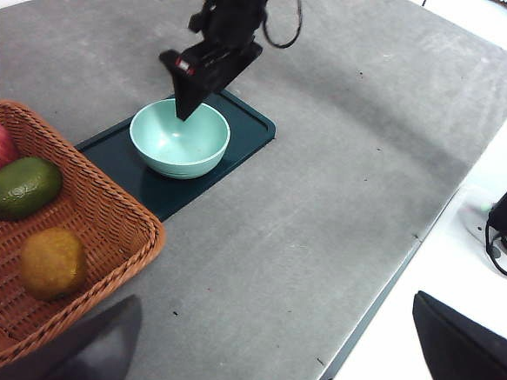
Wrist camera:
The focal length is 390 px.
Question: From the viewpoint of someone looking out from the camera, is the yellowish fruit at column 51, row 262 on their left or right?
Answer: Left

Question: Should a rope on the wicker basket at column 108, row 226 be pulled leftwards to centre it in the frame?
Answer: No

